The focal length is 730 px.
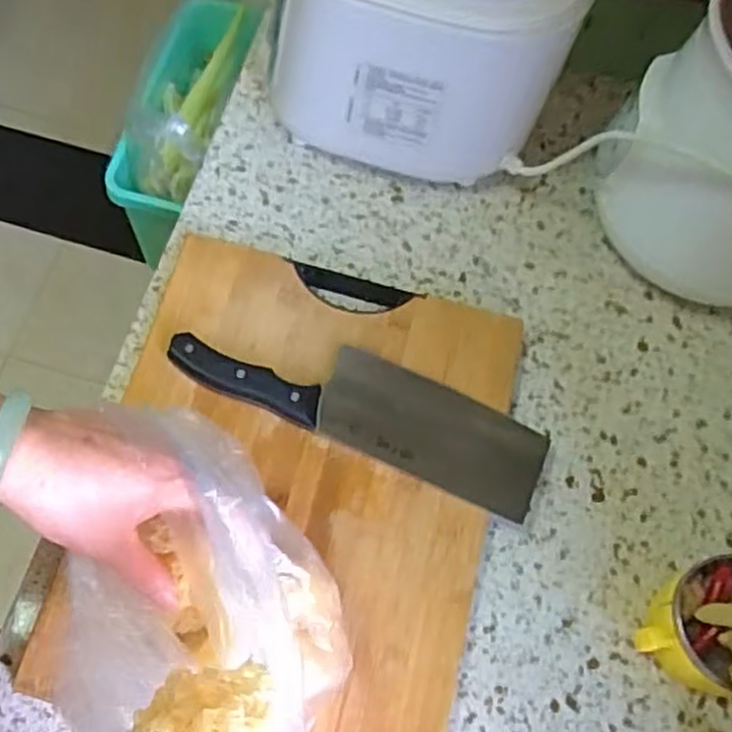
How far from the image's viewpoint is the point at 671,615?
0.530m

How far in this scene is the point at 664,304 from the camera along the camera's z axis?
2.362ft

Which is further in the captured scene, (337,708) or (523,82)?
(523,82)

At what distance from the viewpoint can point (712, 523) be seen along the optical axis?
0.619 metres

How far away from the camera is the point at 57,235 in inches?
61.65

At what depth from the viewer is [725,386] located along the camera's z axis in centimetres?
68.7

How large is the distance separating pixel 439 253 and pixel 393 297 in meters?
0.077

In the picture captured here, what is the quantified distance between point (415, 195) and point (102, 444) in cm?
46.8

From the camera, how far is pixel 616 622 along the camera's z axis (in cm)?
56.1

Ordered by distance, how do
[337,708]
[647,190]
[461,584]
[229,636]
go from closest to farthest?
[229,636]
[337,708]
[461,584]
[647,190]

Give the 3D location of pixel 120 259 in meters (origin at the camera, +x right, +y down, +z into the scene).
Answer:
(-0.521, -0.219, 1.541)

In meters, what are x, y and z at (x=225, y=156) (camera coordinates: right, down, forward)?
(-0.135, -0.189, 0.714)

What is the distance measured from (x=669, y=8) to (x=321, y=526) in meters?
0.618

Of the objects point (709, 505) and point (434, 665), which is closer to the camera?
point (434, 665)

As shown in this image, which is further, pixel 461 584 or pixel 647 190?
pixel 647 190

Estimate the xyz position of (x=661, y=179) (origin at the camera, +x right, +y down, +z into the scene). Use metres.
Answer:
(0.219, -0.134, 0.646)

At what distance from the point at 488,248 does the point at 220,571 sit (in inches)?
18.12

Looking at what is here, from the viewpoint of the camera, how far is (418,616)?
51.0 cm

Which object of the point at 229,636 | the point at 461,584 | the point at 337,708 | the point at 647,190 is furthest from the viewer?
the point at 647,190

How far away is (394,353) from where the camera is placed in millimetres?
617

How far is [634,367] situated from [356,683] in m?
0.363

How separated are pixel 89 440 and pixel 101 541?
0.050m

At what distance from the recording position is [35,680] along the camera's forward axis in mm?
443
